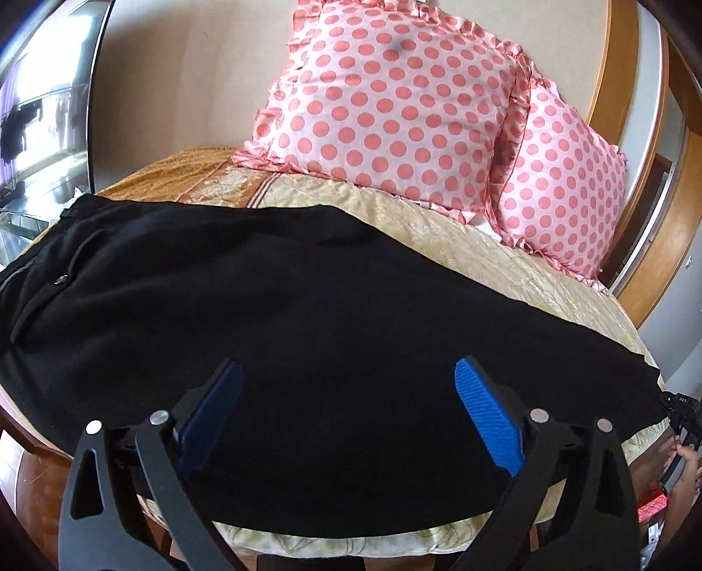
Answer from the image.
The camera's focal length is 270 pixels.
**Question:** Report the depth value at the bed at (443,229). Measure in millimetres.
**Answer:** about 406 millimetres

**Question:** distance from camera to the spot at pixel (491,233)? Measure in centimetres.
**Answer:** about 45.1 centimetres

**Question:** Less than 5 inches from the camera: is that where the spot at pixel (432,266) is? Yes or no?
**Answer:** no

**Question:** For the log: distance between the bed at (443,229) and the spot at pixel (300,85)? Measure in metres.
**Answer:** about 0.363 metres

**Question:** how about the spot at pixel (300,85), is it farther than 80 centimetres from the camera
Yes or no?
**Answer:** no

